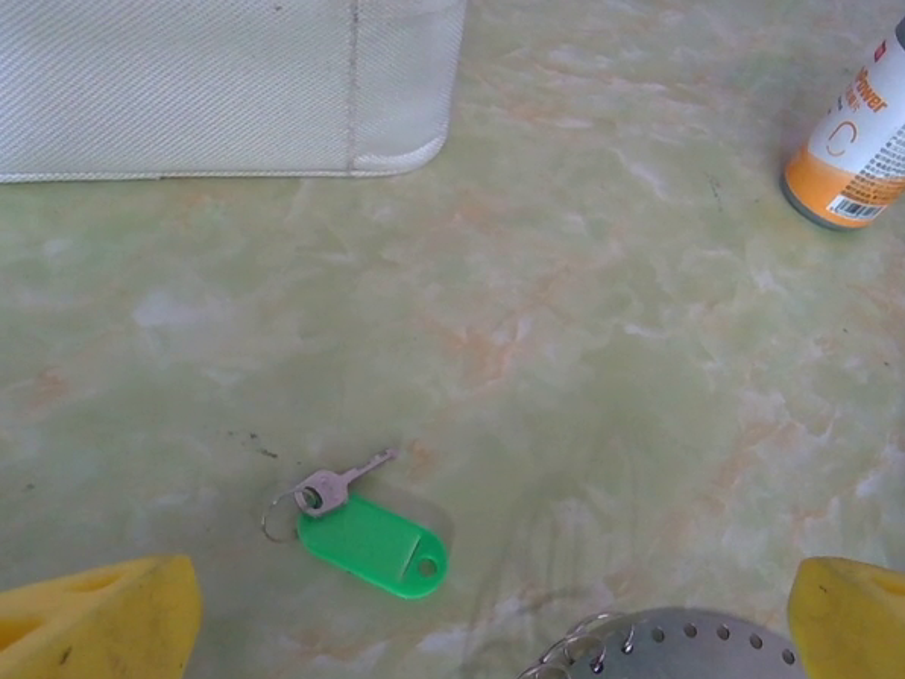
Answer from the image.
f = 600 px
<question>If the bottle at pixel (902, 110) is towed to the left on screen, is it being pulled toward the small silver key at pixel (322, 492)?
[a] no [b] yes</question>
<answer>b</answer>
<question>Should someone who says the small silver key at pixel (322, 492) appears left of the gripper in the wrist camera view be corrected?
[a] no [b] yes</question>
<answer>a</answer>
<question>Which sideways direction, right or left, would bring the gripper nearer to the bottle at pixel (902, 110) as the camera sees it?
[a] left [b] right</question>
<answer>b</answer>
